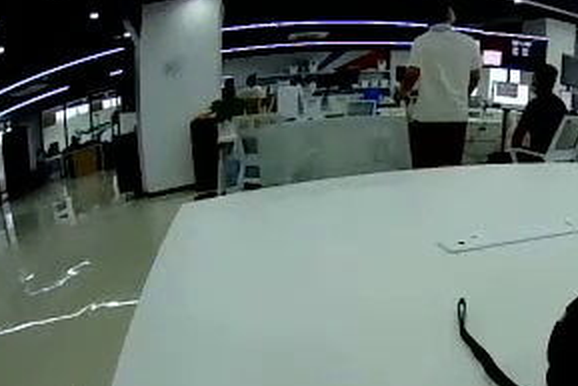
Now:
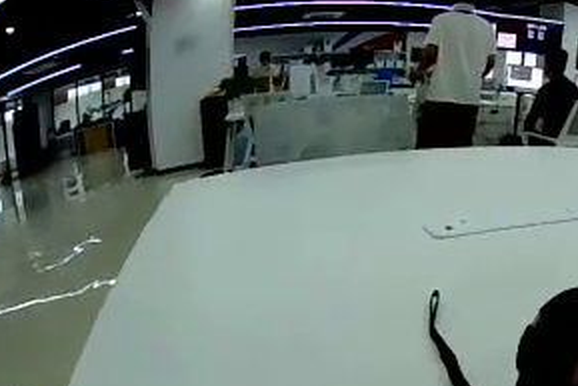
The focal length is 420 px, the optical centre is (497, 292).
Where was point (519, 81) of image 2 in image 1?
[504, 97]
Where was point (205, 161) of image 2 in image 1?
[196, 183]
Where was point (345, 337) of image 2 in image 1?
[383, 343]
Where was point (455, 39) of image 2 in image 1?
[438, 57]
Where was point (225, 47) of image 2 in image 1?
[212, 68]
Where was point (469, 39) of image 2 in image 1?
[453, 56]
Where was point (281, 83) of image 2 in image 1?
[269, 104]
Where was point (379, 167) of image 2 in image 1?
[383, 186]
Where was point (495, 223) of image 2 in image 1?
[502, 237]
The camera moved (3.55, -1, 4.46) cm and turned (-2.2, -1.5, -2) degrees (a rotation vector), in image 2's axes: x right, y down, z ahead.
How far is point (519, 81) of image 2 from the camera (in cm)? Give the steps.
Same point in image 1: (504, 97)
Lens distortion: too large to triangulate
Estimated depth: about 338.8 cm
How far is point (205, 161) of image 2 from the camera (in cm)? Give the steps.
Same point in image 1: (196, 183)
Lens distortion: too large to triangulate
Estimated depth: about 392.2 cm
